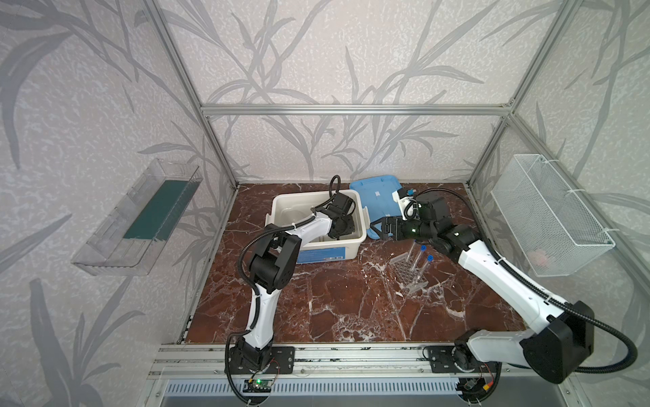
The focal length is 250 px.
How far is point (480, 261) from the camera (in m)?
0.50
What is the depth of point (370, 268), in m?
0.95
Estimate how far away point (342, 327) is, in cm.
81.8
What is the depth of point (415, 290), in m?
0.89
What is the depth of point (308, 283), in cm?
91.2
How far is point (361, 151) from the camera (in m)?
1.15
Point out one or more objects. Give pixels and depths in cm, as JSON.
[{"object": "clear test tube rack", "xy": [407, 275], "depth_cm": 90.9}]
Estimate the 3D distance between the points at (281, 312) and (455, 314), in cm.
59.1
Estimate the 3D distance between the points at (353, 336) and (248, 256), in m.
0.50
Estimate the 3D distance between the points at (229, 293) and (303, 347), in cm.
32.6
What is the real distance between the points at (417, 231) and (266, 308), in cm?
42.1
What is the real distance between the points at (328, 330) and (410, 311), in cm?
28.3
